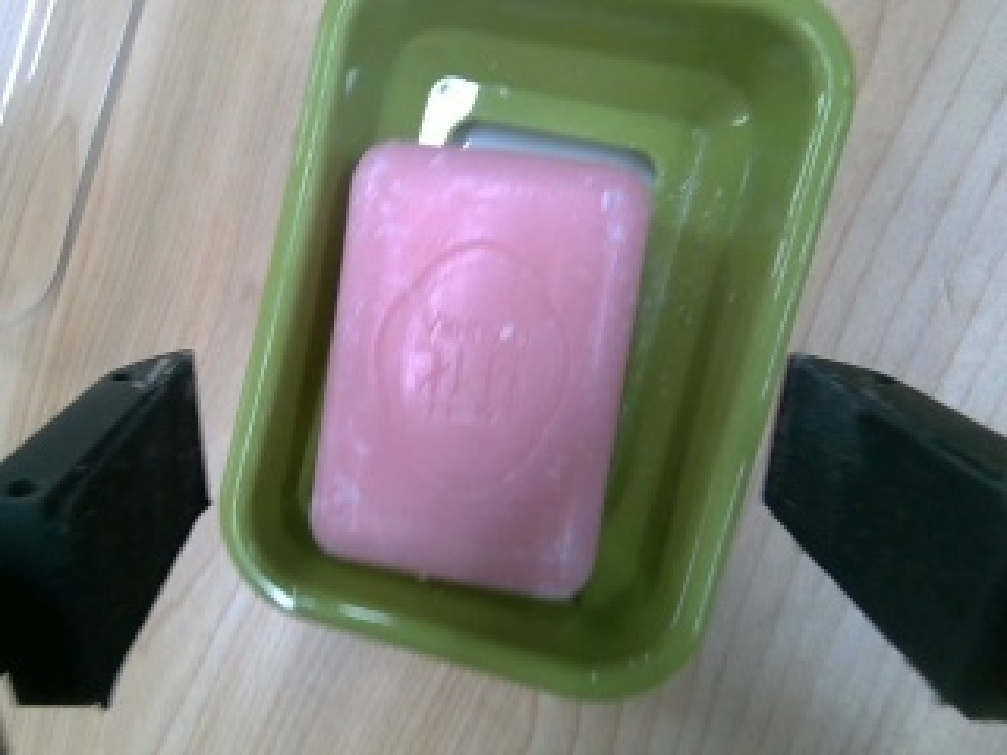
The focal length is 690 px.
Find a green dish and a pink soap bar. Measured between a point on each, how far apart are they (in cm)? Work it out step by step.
Green dish: at (697, 83), depth ≈ 12.4 cm
Pink soap bar: at (495, 240), depth ≈ 11.2 cm
Difference across the image ≈ 4.9 cm
Depth difference = 12.4 - 11.2 = 1.2 cm
Distance = √(difference across the image² + depth difference²) = √(4.9² + 1.2²) = 5.0 cm
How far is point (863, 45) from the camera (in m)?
0.140
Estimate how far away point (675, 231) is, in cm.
13.2
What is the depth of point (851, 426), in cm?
8.2
